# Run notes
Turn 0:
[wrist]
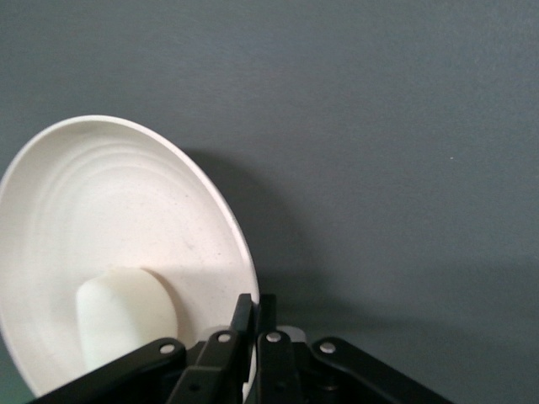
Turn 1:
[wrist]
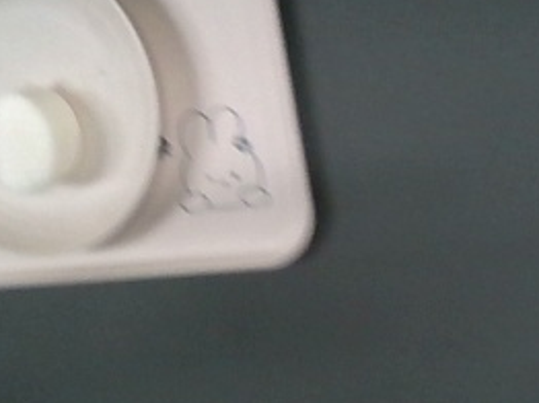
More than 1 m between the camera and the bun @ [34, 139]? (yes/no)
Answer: no
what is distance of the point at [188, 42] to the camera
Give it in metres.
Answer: approx. 0.472 m
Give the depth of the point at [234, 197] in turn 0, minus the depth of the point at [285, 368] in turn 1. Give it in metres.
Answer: -0.303 m
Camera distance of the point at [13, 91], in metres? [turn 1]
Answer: approx. 0.507 m
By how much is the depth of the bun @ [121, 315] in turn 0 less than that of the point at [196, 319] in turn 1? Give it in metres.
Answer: 0.358 m
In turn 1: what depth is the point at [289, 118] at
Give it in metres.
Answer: approx. 0.462 m
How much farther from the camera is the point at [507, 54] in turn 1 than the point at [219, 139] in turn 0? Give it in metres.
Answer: 0.208 m
